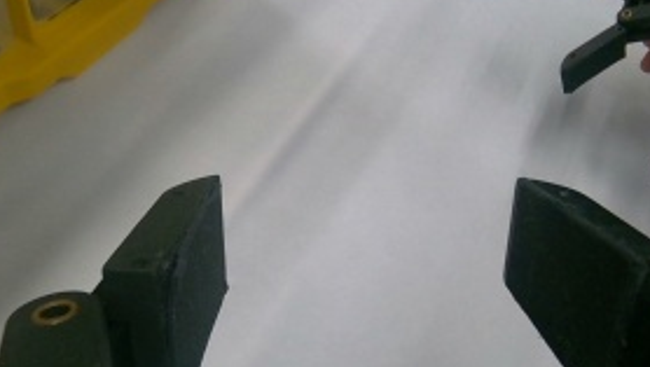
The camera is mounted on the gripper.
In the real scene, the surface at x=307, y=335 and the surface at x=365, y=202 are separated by 7.8 centimeters, point to point.
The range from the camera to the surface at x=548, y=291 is 9.3 centimeters.
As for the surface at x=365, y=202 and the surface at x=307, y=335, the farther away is the surface at x=365, y=202.
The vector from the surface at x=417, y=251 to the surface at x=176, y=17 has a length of 18.4 centimeters.
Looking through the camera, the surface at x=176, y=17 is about 28.7 centimeters away.
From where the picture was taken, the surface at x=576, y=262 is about 8.6 centimeters away.
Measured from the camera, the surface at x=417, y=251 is 25.6 centimeters away.
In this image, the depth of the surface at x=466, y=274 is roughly 25.7 centimeters.
